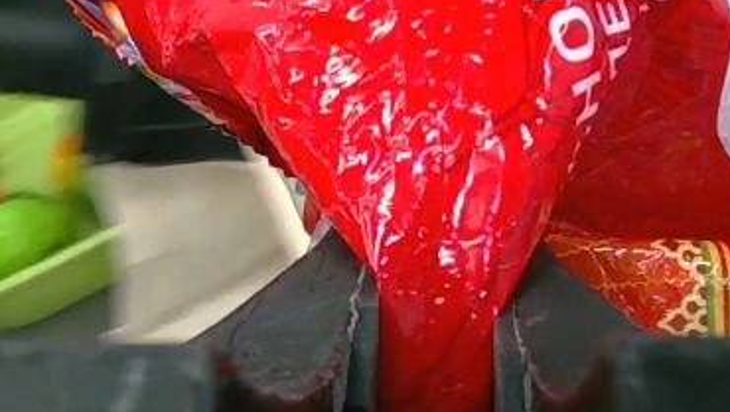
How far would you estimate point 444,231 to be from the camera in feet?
0.315

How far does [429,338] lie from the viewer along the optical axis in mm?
95

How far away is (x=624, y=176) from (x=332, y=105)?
0.050 metres

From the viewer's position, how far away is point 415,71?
0.339 feet

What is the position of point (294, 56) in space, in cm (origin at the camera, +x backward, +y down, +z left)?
(-11.2, -2.0, 0.9)

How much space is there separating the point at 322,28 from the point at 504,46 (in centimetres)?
2.5

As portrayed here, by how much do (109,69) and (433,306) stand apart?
34.0 centimetres

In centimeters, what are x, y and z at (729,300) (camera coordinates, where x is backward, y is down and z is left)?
(-12.3, 1.4, -5.4)

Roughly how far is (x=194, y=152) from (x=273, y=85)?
1.179 ft

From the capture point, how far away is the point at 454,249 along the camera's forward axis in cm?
9.6

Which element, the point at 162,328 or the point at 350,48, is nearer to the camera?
the point at 350,48

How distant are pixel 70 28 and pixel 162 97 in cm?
5.6

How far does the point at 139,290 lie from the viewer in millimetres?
688

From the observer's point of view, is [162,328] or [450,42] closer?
[450,42]

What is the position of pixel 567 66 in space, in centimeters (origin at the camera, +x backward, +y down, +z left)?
(-10.2, -1.7, -2.5)

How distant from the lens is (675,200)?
133 mm

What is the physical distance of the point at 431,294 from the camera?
0.313 feet

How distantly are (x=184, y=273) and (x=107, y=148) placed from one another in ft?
0.900

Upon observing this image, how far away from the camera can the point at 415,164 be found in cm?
9.9

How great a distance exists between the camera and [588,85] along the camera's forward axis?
104mm
